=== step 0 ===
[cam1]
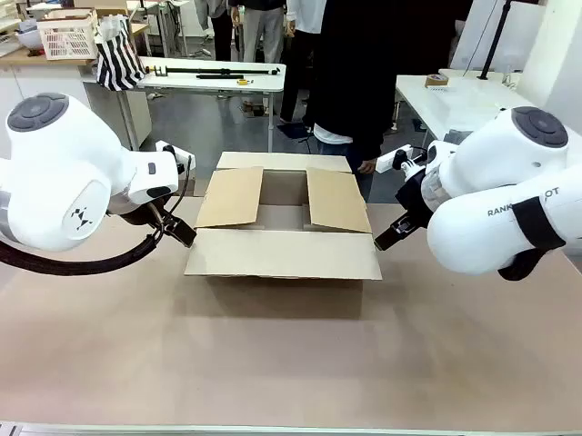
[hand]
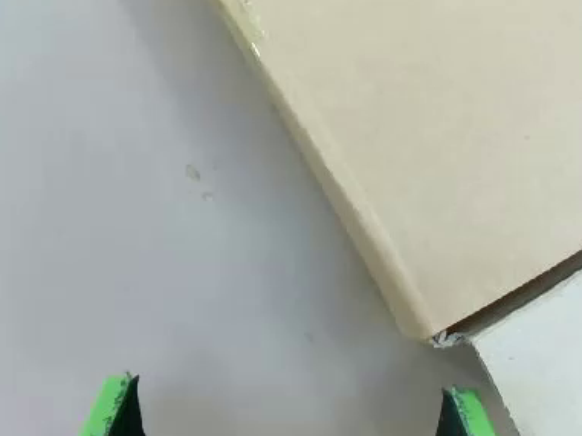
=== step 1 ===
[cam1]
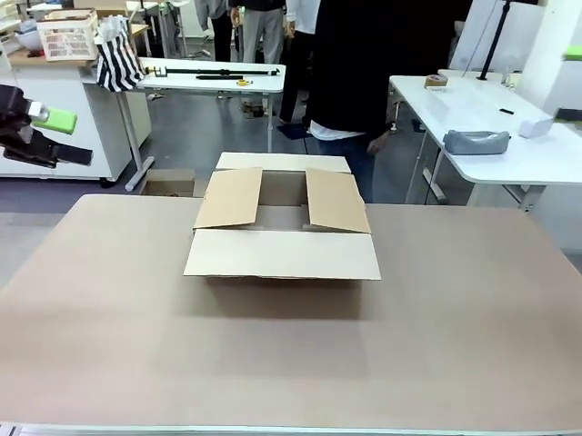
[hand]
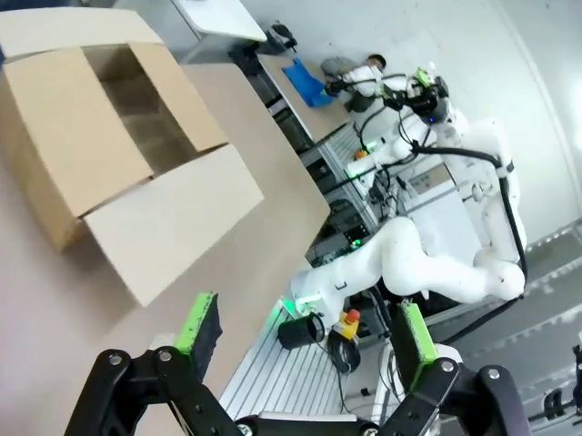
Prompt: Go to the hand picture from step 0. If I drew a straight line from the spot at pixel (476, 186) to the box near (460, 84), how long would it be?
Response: 32 millimeters

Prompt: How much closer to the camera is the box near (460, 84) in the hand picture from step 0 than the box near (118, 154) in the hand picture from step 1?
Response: 213 millimeters

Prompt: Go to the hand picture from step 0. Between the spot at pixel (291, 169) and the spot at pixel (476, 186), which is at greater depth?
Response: the spot at pixel (291, 169)

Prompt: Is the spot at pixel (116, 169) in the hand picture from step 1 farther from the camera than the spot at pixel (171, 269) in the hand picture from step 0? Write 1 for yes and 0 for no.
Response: 1

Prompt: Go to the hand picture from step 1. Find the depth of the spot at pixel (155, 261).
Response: 376 millimeters

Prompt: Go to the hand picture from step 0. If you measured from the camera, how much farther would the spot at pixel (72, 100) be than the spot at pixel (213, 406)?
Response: 37 millimeters

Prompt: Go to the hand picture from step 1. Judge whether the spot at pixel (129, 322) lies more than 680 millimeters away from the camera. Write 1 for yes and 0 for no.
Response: 0

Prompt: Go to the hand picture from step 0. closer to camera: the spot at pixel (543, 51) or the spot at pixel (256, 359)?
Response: the spot at pixel (543, 51)

